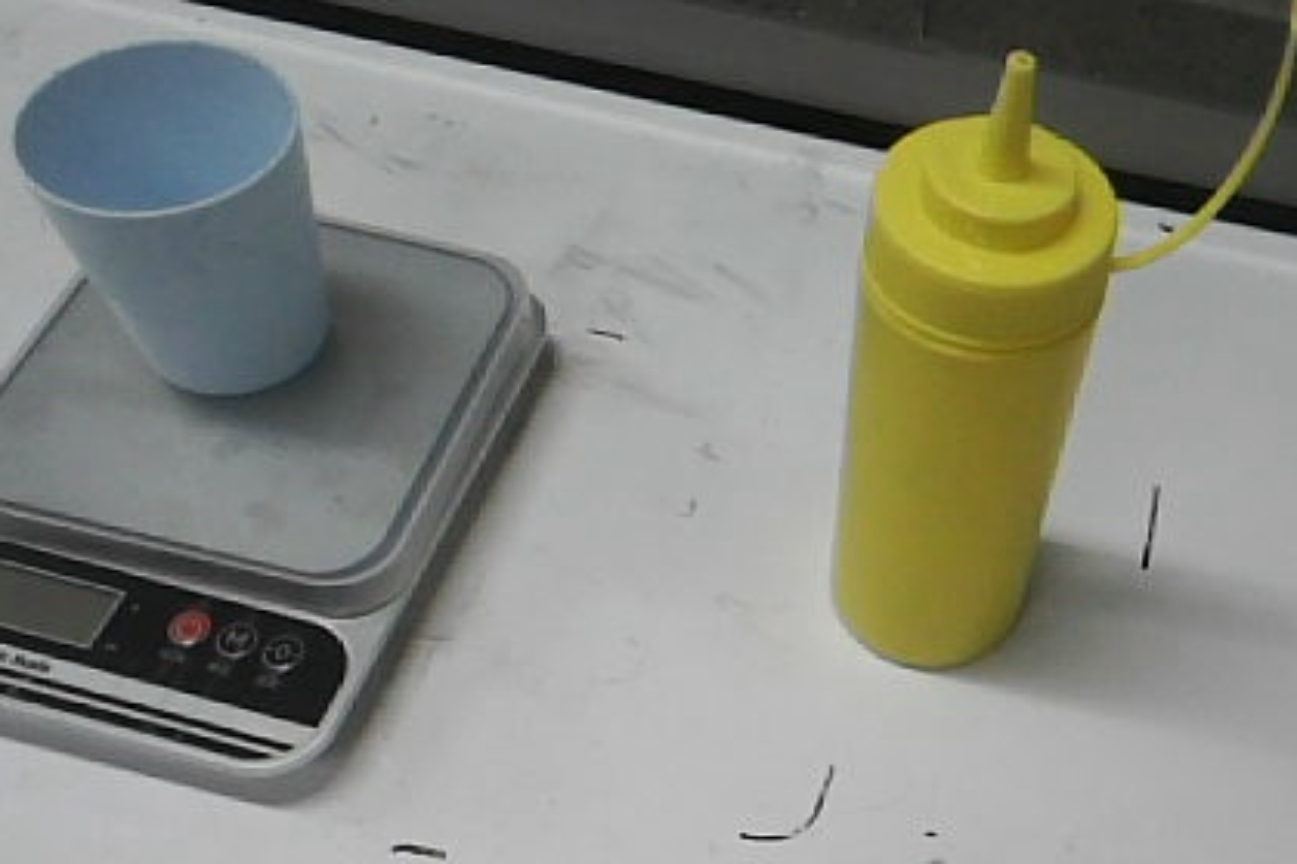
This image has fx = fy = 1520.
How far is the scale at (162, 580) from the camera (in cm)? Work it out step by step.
Real size ~ 14.7 cm
Edge pixels: (1, 381), (421, 591)
Size in pixels = sqrt((421 - 1)**2 + (591 - 381)**2) = 470 px
Depth = focal length * real size / size in pixels = 1520 * 14.7 / 470 = 47.5 cm
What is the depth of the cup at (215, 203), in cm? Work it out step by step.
Real size ~ 6.8 cm
Edge pixels: (84, 269), (305, 159)
Size in pixels = sqrt((305 - 84)**2 + (269 - 159)**2) = 247 px
Depth = focal length * real size / size in pixels = 1520 * 6.8 / 247 = 41.8 cm
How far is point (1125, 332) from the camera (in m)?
0.579
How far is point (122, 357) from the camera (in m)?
0.483
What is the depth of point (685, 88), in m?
0.638
